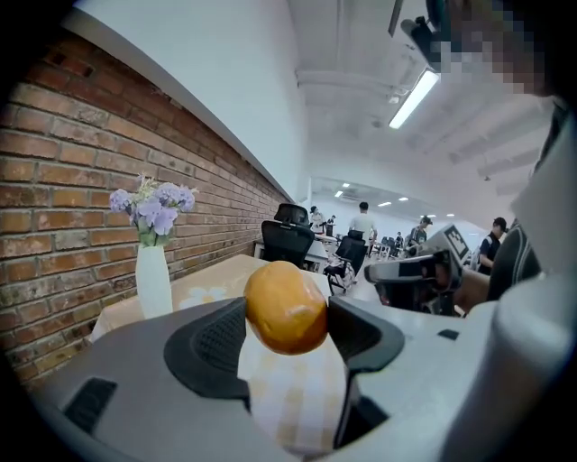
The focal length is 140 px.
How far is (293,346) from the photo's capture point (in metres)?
0.074

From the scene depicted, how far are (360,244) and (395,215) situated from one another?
4998 mm

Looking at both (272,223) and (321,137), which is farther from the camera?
(321,137)

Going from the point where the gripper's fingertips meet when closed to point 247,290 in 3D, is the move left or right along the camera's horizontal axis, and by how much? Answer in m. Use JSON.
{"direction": "left", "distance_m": 0.039}

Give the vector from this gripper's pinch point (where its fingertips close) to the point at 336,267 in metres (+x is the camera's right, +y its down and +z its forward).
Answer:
(0.726, 0.504, 1.854)

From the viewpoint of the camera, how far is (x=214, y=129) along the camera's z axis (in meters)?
0.537

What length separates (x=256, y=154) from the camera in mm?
860

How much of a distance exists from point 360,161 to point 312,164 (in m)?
1.097

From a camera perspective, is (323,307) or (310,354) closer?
(323,307)

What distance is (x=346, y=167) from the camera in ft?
9.024

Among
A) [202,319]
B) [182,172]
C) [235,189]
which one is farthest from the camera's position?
[235,189]

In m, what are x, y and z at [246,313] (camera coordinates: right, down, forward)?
(-0.030, 0.060, 0.087)

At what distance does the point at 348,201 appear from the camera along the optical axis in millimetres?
5582

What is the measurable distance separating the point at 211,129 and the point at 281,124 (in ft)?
2.818

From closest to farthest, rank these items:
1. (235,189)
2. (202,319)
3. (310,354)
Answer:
(202,319) < (310,354) < (235,189)

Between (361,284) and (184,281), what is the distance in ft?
9.929

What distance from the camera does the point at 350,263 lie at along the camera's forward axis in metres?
2.099

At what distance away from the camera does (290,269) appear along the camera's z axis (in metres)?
0.102

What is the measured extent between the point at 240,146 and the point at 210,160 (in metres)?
0.196

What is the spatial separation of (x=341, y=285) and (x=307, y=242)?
4.174 feet

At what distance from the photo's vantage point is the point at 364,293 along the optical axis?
7.167 ft

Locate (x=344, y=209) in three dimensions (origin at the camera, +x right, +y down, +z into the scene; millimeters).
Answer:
(2466, -923, 5651)

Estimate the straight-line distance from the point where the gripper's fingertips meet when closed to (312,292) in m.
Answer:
0.023

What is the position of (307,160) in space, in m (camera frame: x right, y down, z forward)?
(0.449, -1.630, 2.908)

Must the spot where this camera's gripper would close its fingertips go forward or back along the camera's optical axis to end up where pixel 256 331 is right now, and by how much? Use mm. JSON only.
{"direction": "back", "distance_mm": 29}

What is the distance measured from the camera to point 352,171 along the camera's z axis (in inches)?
107.53

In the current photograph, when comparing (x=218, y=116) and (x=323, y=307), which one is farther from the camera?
(x=218, y=116)
